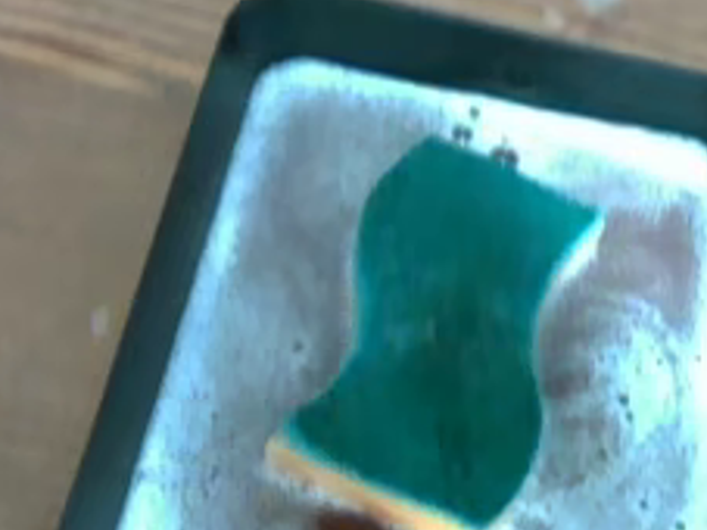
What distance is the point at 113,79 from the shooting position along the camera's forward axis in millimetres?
375

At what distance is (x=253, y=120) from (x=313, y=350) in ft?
0.286

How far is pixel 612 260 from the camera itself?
0.338 meters

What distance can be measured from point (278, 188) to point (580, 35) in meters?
0.138

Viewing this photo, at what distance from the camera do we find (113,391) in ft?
1.012

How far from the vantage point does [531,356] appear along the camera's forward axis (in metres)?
0.308

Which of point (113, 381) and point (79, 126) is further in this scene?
point (79, 126)

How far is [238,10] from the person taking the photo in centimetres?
35.2

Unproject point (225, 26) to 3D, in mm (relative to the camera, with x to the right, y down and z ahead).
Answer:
(-40, -78, 352)

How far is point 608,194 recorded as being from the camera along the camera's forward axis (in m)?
0.350

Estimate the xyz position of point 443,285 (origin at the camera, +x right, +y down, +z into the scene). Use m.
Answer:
(0.028, 0.006, 0.306)

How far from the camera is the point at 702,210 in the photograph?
347 millimetres

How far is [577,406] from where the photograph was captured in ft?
1.029

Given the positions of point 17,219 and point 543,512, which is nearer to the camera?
point 543,512

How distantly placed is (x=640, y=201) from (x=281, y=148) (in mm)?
125

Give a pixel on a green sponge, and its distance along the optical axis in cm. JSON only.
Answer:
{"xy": [446, 344], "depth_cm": 29.6}

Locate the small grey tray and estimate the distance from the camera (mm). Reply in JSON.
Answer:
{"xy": [166, 297], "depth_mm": 324}

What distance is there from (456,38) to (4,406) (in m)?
0.186
